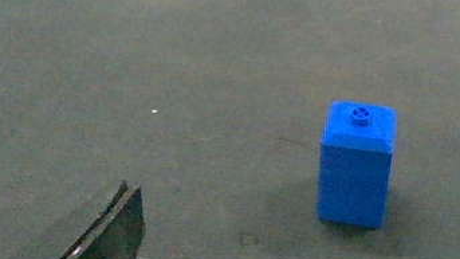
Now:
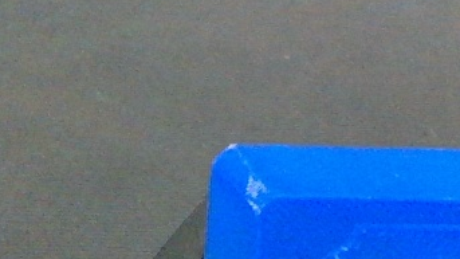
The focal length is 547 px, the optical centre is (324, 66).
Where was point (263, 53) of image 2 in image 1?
out of view
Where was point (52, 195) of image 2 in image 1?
[415, 155]
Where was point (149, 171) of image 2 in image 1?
out of view
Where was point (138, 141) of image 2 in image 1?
[456, 124]
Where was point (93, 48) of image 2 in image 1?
[374, 66]
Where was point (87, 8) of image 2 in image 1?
[350, 41]
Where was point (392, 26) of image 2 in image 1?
out of view
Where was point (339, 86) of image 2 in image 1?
out of view
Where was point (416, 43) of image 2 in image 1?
out of view
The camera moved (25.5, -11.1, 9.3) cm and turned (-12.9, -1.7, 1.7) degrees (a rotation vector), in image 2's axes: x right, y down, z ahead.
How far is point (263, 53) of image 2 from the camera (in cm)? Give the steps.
Match in image 1: out of view, so can't triangulate
Depth by eye ≈ 44.3 cm
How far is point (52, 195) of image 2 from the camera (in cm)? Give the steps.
Match in image 1: (415, 155)
Lens distortion: small
Without the rotation = (415, 155) rotated by (12.9, 1.7, -1.7) degrees = (432, 28)
Parallax in x = 432 - 52 = 380 px
Pixels from centre = 432 - 324 = 108 px
Depth = (focal length * move right - pixels from centre * move ahead) / parallax = (547 * 25.5 - 108 * 9.3) / 380 = (13948.5 - 1004.4) / 380 = 12944.1 / 380 = 34.1 cm
